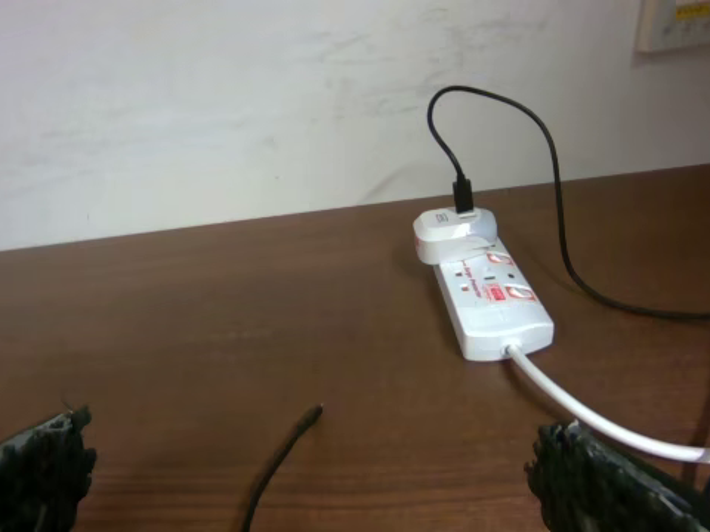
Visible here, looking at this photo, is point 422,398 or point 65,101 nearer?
point 422,398

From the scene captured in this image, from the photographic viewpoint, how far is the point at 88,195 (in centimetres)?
60.3

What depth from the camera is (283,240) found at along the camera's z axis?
0.564m

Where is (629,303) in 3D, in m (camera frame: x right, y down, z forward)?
(0.218, 0.030, 0.400)

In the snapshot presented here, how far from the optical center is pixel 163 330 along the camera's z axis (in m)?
0.434

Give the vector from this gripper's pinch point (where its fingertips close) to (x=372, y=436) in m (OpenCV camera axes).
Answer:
(0.018, 0.075, 0.215)

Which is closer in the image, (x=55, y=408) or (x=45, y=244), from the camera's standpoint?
(x=55, y=408)

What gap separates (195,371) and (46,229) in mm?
405

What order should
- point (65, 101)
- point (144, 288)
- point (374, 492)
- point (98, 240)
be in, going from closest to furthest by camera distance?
point (374, 492), point (144, 288), point (65, 101), point (98, 240)

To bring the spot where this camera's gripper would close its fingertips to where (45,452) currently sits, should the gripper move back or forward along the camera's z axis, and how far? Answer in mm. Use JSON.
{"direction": "back", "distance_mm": 18}

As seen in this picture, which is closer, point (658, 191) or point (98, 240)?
point (658, 191)

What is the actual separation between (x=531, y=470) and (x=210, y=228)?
1.583 ft

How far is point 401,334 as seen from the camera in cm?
39.4

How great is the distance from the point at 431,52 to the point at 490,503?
460 mm

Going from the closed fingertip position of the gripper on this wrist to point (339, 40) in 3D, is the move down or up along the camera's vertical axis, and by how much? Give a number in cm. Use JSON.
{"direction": "up", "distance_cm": 28.5}

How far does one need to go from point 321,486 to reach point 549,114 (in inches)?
19.49

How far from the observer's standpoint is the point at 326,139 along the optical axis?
0.583 m

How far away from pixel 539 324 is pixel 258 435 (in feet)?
0.696

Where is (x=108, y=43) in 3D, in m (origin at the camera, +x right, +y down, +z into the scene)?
(-0.279, -0.252, 0.519)

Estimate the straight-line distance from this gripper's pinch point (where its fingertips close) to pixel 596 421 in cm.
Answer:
24.8

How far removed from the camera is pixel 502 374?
34.6 centimetres

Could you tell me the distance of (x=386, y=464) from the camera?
0.290 metres

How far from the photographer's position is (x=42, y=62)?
20.64 inches

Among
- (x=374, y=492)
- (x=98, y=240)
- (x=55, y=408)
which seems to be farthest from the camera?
(x=98, y=240)

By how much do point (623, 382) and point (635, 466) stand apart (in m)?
0.292

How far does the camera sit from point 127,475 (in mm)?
298

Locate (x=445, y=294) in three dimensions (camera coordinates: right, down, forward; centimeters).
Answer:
(7.5, 2.4, 40.7)
